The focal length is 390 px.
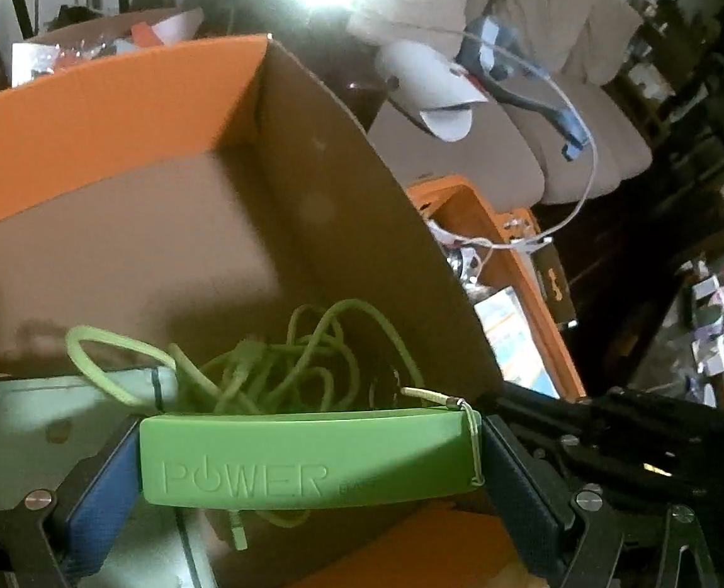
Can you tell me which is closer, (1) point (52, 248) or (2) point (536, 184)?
(1) point (52, 248)

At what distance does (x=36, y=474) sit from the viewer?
0.264ft

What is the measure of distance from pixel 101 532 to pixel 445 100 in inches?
26.02

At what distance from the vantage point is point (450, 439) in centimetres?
9.9

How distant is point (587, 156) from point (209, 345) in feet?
3.548

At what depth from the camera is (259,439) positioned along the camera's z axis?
0.295 ft

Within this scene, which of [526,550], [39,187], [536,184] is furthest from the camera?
[536,184]

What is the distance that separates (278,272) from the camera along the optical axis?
22.6 cm

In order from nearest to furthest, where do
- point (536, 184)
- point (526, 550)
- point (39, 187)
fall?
1. point (526, 550)
2. point (39, 187)
3. point (536, 184)

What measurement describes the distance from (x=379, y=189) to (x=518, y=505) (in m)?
0.140

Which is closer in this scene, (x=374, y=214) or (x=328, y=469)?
(x=328, y=469)

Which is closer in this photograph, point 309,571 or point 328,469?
point 328,469

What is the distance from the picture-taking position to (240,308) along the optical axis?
20.9 centimetres

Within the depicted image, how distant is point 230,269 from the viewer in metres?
0.215

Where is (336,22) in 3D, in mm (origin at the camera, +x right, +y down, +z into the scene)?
(-18, -324, 380)

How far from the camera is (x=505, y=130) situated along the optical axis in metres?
0.751

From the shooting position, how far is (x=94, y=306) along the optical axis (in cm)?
17.6

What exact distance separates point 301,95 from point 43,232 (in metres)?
0.175

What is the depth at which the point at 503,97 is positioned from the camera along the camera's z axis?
31.28 inches

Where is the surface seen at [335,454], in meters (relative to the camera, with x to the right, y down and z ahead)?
(-0.006, 0.040, 0.092)

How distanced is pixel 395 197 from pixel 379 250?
0.095ft

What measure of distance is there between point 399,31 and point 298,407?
31.65 inches

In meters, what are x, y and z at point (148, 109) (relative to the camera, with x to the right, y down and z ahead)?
(-0.119, -0.110, 0.183)
